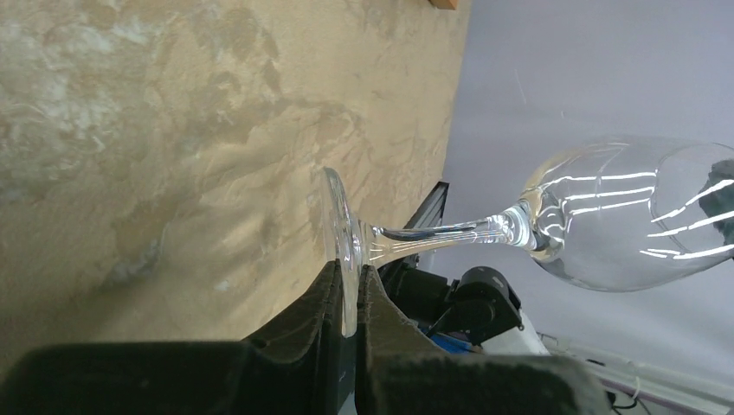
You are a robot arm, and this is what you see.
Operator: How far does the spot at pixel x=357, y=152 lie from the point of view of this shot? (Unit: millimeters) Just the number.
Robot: 270
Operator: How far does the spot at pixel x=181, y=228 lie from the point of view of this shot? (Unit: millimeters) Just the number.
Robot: 134
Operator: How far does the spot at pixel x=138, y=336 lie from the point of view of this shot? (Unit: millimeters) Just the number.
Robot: 128
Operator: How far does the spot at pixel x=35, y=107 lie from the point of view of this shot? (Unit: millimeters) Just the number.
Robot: 85
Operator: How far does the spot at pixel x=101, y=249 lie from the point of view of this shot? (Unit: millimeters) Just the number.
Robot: 108
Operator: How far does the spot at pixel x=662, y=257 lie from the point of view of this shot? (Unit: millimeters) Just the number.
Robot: 151
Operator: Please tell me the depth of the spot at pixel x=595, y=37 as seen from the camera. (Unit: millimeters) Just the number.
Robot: 548
